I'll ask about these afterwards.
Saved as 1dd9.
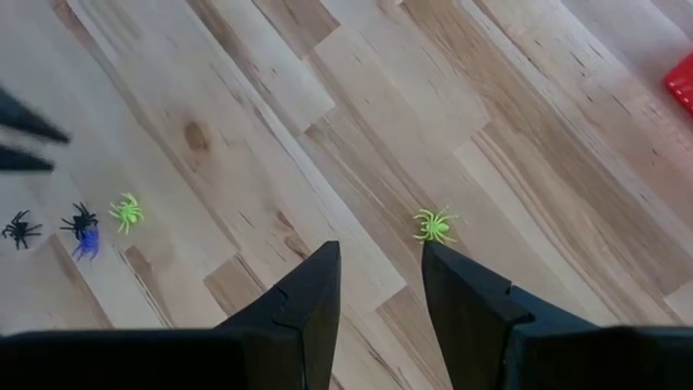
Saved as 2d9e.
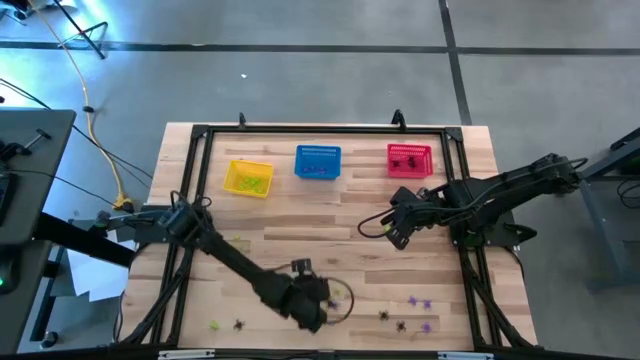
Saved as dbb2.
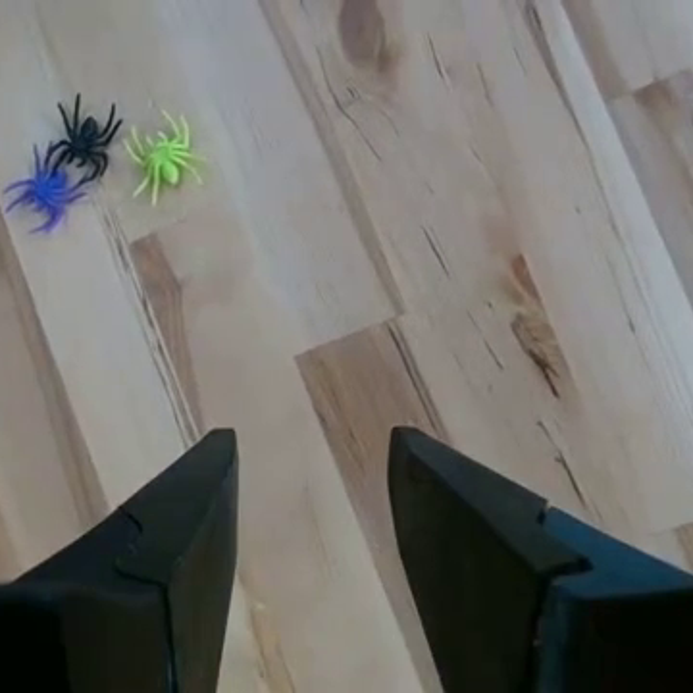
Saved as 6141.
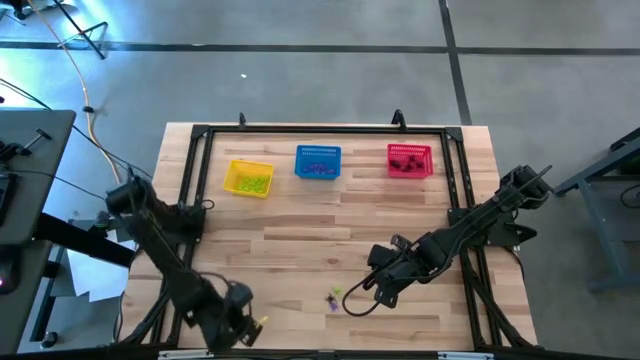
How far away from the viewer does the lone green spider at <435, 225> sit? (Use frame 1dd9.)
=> 10.4 inches
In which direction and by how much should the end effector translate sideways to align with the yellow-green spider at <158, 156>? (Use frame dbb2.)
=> Left: 2.0 inches
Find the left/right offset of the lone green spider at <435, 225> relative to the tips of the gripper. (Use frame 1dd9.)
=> Right: 2.0 inches
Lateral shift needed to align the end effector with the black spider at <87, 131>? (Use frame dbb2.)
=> Left: 3.1 inches
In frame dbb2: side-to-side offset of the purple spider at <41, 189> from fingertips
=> Left: 3.9 inches
